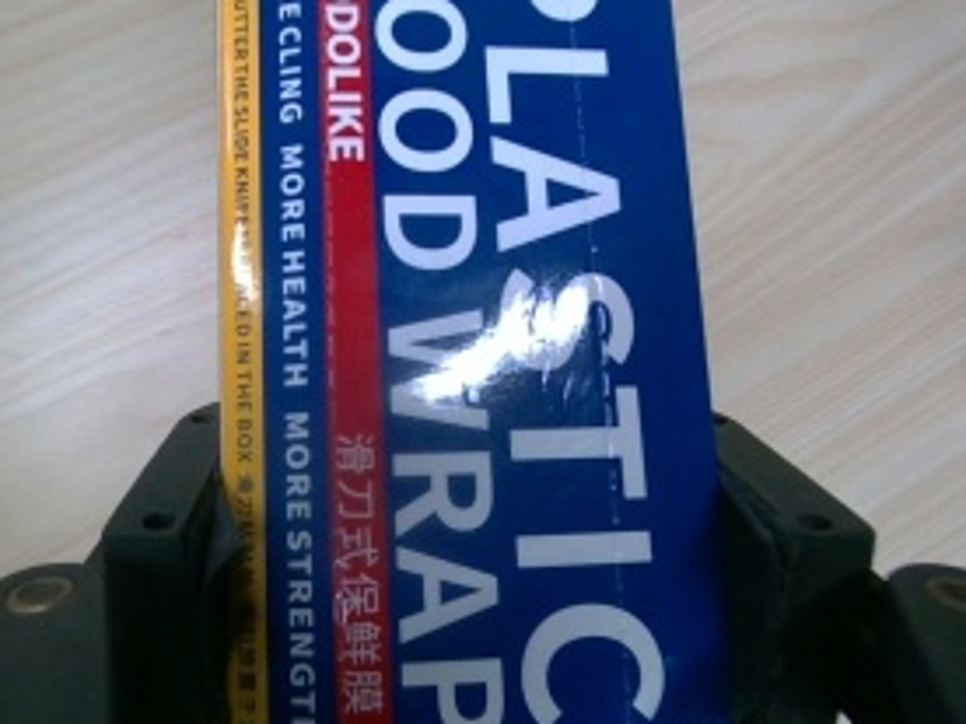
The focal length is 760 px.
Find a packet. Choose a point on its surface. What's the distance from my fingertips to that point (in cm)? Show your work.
Where the fingertips would meet: at (439, 456), depth ≈ 11.4 cm
Packet: at (481, 676), depth ≈ 8.0 cm
Forward = object depth - fingertip depth = 8.0 - 11.4 = -3.4 cm
Right of the fingertips ≈ 0.2 cm
Down from the fingertips ≈ 2.1 cm
Distance = √(forward² + right² + down²) = √((-3.4)² + 0.2² + 2.1²) = 4.0 cm
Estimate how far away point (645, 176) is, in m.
0.092
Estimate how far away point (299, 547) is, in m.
0.082
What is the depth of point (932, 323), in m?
0.256
